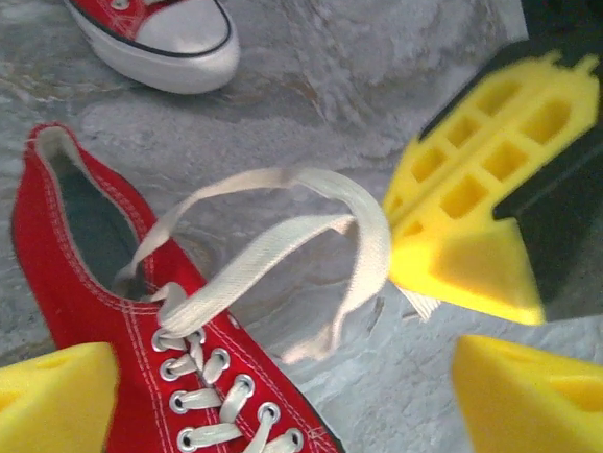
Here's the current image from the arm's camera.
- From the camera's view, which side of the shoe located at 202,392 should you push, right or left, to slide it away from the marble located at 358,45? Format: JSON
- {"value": "right"}
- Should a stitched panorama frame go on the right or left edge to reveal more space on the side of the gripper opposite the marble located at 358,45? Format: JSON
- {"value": "left"}
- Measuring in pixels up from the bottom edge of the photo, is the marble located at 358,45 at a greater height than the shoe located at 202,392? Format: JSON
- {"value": "yes"}
